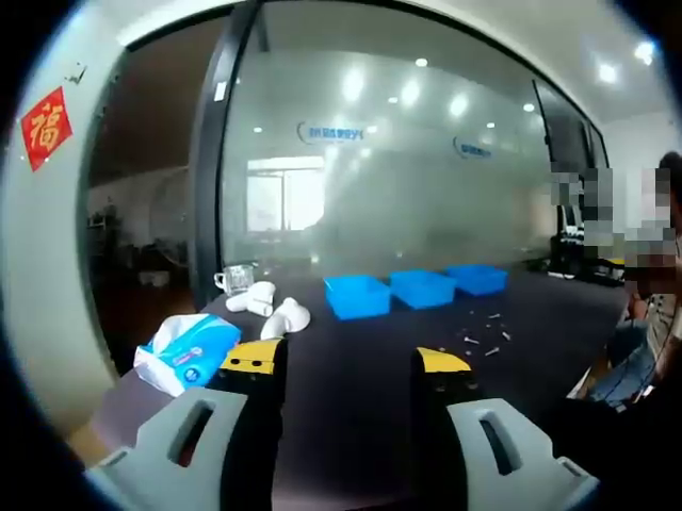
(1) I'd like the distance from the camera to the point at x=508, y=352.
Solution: 24.4 centimeters
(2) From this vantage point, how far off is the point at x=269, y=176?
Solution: 72.6 centimeters
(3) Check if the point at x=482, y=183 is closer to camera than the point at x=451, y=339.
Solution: No
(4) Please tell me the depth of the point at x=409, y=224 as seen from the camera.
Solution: 82.1 centimeters
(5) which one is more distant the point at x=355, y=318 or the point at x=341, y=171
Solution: The point at x=341, y=171
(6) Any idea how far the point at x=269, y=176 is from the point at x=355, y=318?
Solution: 56.3 centimeters
